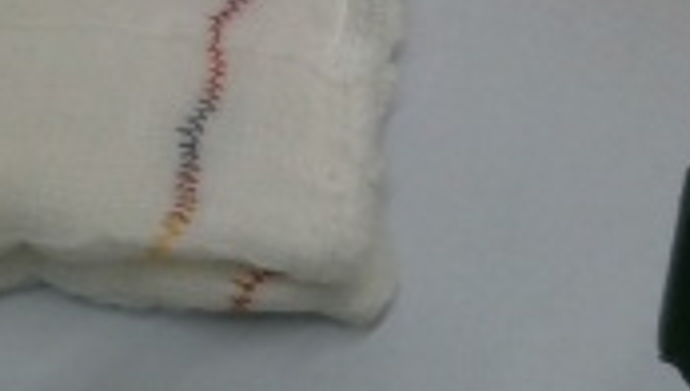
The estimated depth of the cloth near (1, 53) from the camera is 15.0 cm.
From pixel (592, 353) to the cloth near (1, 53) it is 12.0 cm.
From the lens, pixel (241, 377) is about 14.6 cm away.
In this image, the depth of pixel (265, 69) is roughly 16.4 cm.
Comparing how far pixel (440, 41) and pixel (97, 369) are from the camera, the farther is pixel (440, 41).
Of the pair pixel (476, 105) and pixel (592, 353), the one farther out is pixel (476, 105).
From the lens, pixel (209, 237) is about 13.9 cm away.
